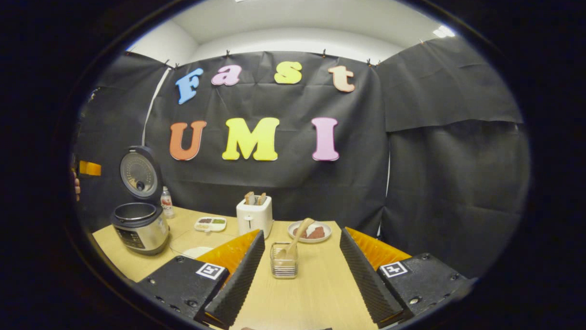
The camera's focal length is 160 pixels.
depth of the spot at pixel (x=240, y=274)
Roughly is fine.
Approximately 7 centimetres
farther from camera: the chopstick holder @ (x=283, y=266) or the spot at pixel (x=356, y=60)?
The spot at pixel (x=356, y=60)
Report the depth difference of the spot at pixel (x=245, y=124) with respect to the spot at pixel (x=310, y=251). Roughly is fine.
Approximately 41 centimetres
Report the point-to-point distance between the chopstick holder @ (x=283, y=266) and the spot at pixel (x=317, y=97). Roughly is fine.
Approximately 105 centimetres
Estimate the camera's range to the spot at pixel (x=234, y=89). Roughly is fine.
Approximately 90 centimetres
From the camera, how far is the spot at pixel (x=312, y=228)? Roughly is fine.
Approximately 70 centimetres
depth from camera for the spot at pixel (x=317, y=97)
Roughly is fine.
Approximately 94 centimetres
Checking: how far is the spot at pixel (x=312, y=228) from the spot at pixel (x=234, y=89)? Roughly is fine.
Approximately 110 centimetres
